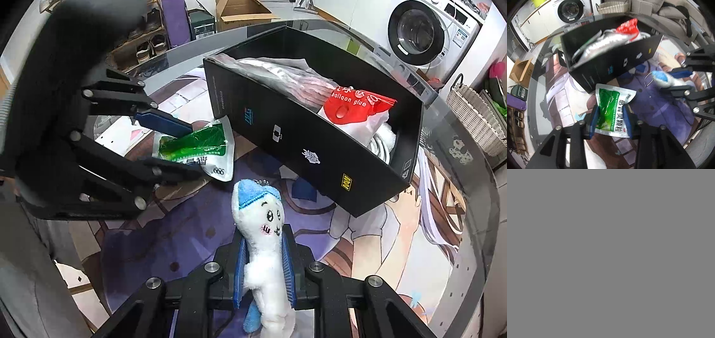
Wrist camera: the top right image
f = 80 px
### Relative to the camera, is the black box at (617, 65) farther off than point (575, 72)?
yes

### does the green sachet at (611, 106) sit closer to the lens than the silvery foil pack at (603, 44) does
no

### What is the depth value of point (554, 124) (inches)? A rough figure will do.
5 in

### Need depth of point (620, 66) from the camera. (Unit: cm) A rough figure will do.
13 cm

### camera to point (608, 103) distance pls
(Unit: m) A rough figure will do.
0.12 m

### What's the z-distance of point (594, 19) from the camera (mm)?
953 mm

